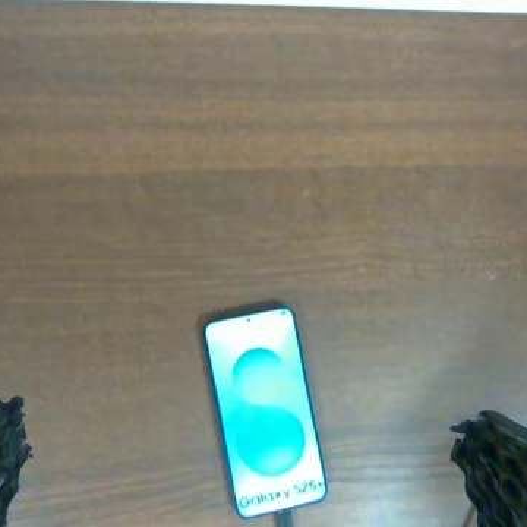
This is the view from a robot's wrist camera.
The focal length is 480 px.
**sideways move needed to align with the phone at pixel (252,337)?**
Roughly 0.1 cm right for the phone.

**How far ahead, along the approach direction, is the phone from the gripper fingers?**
24.8 cm or so.

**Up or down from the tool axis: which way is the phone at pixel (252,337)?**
You'd move down.

